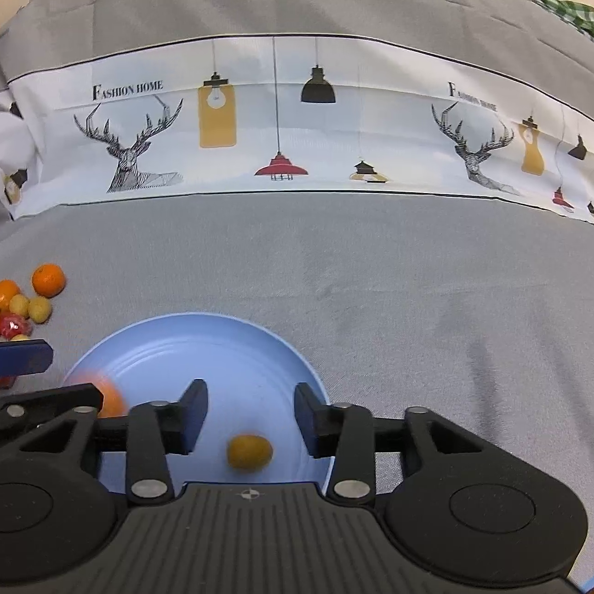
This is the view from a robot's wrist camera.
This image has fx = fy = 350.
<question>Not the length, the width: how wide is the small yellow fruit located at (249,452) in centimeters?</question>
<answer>2.8</answer>
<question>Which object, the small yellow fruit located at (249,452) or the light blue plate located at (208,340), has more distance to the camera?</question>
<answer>light blue plate</answer>
